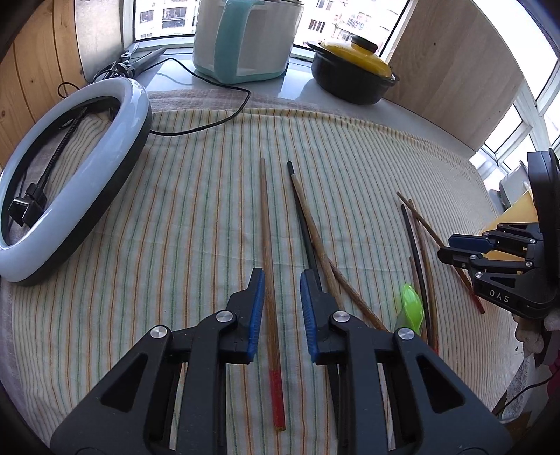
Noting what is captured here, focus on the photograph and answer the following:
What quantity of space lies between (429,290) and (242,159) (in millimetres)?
228

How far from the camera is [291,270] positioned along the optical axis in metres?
0.155

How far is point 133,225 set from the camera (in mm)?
137

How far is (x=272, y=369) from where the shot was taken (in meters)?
0.116

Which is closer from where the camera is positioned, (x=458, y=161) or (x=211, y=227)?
(x=211, y=227)

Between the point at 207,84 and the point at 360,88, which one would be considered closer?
the point at 207,84

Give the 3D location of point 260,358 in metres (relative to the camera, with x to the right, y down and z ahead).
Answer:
(-0.013, 0.088, 0.118)

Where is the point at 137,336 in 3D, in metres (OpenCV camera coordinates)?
(-0.093, 0.075, 0.102)

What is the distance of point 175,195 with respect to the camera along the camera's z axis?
15.9 cm

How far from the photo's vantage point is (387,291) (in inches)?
6.47

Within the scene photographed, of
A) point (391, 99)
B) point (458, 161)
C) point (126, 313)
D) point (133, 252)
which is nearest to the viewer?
point (126, 313)

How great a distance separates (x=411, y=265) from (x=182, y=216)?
0.213 meters

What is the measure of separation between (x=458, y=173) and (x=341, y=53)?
332 mm

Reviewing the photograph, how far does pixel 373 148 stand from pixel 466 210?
0.212m

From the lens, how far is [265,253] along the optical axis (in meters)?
0.154

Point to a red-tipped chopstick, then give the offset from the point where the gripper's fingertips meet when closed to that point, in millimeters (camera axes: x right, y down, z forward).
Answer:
[268, 245], offset (-8, -17, 26)

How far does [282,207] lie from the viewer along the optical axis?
0.589 feet

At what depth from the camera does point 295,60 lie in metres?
0.391
